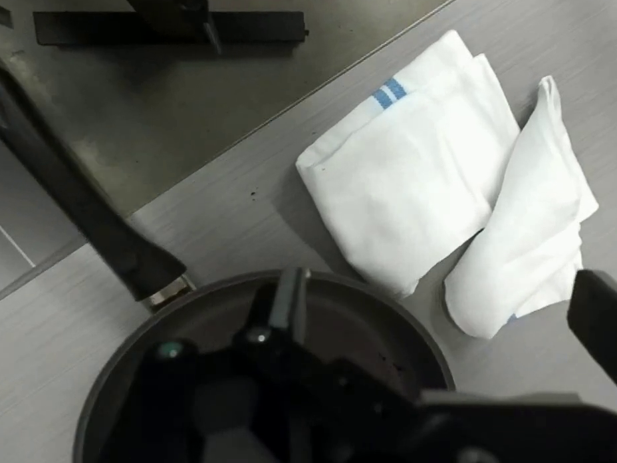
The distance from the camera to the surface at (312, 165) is 413 millimetres.
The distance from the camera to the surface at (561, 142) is 438 millimetres.
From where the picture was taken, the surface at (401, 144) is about 420 millimetres away.
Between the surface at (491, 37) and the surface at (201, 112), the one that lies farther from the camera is the surface at (201, 112).
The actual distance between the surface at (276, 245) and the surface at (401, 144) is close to 142 millimetres.
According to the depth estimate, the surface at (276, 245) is 440 millimetres from the camera.
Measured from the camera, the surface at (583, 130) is 448 millimetres away.
